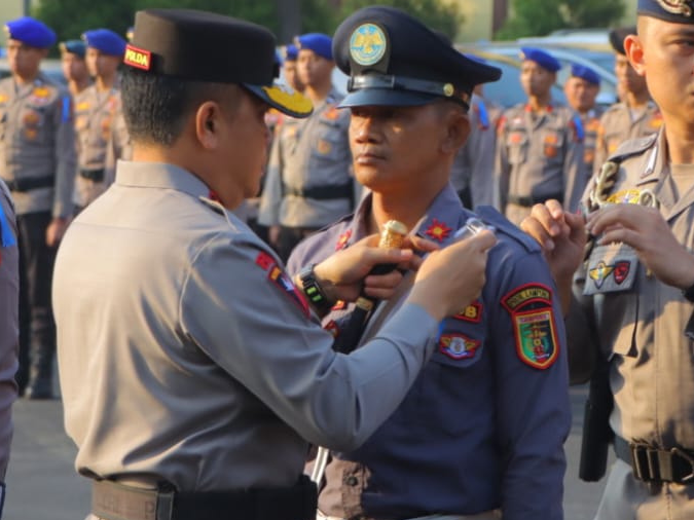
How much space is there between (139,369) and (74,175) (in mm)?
9175

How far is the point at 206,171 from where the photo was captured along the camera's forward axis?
3413 millimetres

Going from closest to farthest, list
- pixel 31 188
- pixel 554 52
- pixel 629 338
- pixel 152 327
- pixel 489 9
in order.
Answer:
pixel 152 327
pixel 629 338
pixel 31 188
pixel 554 52
pixel 489 9

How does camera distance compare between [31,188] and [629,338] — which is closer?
[629,338]

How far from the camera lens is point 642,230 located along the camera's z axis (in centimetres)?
373

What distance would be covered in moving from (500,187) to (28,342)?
414cm

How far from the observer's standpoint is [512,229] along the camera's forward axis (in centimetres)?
391

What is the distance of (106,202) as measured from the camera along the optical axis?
3460 millimetres

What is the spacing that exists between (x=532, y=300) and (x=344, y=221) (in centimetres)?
59

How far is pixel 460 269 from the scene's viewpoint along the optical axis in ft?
11.3

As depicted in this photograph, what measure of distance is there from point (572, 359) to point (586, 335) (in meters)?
0.06

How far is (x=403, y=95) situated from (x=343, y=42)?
0.21 meters

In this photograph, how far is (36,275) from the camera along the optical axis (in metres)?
12.2

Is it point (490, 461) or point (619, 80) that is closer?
point (490, 461)

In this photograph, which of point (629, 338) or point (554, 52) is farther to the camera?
point (554, 52)

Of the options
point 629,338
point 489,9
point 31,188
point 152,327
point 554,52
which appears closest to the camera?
point 152,327

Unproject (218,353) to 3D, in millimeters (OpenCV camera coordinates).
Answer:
(-203, 147, 3208)

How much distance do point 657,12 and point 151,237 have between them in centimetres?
137

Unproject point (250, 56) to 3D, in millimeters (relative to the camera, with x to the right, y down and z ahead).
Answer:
(-163, -345, 3415)

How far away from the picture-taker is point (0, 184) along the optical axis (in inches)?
176

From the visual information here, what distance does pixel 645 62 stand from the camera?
424 centimetres

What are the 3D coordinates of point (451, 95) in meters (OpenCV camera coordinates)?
(0.20, -0.32, 3.86)

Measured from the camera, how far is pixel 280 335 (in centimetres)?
321
